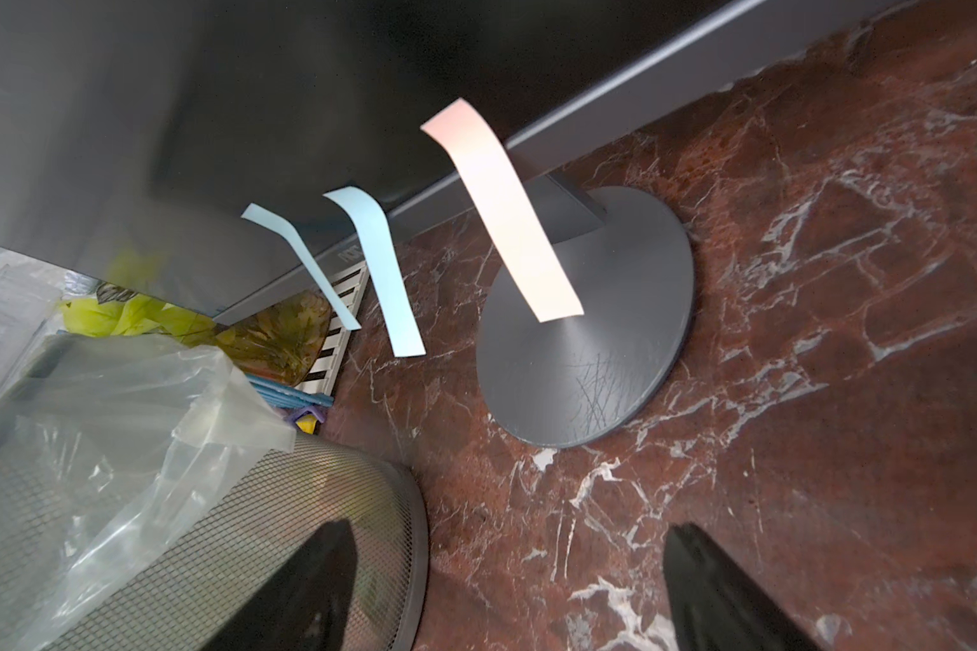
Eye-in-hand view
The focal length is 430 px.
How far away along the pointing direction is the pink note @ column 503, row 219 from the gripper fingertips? 7.3 centimeters
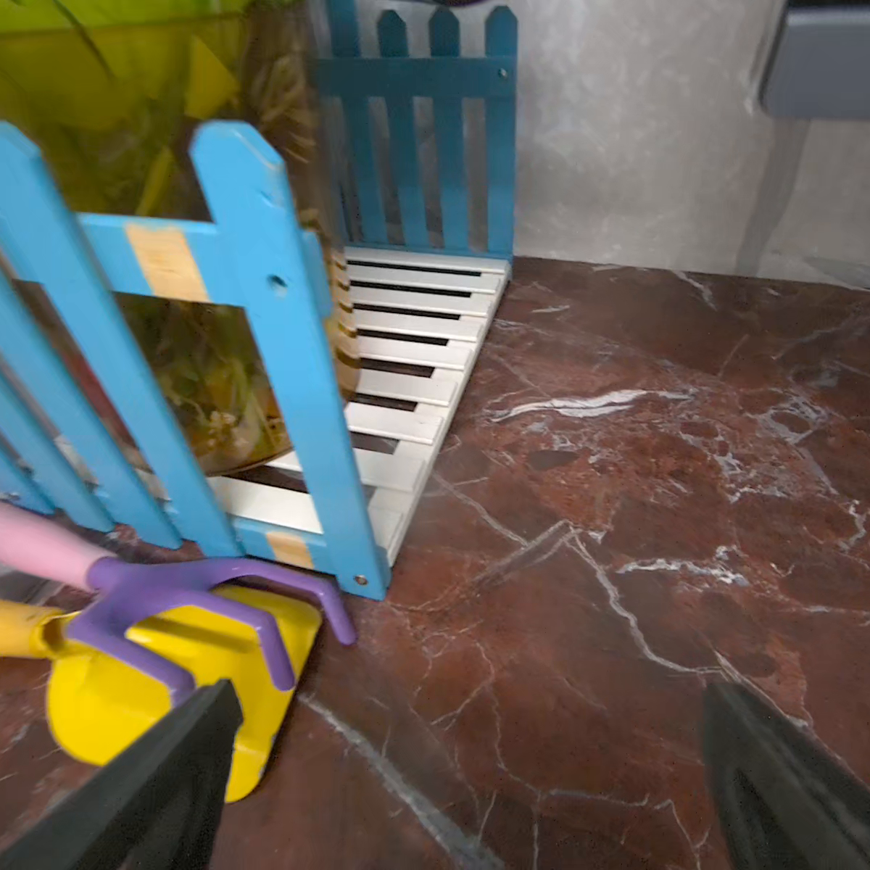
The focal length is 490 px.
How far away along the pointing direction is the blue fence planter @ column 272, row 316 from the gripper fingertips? 6.8 centimeters
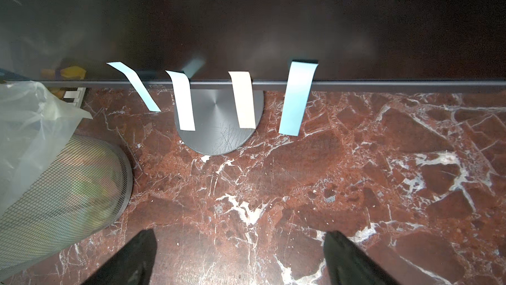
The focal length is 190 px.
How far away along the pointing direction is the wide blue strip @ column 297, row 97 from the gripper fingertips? 9.9 centimeters
